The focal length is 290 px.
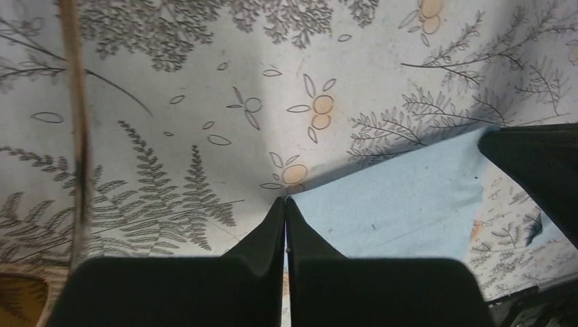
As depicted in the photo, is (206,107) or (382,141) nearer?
(206,107)

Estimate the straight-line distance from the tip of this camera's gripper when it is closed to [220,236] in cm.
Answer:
3.8

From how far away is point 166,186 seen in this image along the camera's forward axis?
5.05 inches

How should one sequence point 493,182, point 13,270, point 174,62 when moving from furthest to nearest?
1. point 493,182
2. point 13,270
3. point 174,62

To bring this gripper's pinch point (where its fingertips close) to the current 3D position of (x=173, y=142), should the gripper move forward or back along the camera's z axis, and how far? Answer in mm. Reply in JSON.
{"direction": "back", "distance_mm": 30}

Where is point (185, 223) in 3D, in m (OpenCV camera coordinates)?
(-0.051, 0.027, 0.141)

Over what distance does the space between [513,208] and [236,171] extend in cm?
21.7

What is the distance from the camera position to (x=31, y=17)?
87 millimetres

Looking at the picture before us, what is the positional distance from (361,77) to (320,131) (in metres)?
0.030

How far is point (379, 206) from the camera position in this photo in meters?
0.177

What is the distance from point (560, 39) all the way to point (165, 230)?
224 millimetres

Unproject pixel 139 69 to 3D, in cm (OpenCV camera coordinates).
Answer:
(-5.3, -3.4, 10.3)

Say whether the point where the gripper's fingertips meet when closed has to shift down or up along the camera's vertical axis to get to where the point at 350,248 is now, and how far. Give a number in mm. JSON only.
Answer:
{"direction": "down", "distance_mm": 34}

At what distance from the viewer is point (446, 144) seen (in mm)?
166

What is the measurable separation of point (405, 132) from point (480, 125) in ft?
0.166

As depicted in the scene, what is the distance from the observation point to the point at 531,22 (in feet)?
0.466

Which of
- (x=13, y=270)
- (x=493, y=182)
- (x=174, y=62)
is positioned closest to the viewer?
(x=174, y=62)

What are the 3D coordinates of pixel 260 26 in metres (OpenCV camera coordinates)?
(-0.011, -0.052, 0.107)

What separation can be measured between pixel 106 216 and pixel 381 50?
14.0 centimetres

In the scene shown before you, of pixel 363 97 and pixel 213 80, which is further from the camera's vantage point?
pixel 363 97

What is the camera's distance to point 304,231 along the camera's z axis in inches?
3.94

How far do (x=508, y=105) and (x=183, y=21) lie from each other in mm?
175

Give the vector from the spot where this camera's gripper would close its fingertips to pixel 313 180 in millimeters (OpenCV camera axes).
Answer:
(14, -12, 1)

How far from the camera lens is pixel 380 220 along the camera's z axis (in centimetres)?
18.3

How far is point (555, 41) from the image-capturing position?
15.2 cm

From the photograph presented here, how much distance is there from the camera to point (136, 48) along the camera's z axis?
99 millimetres
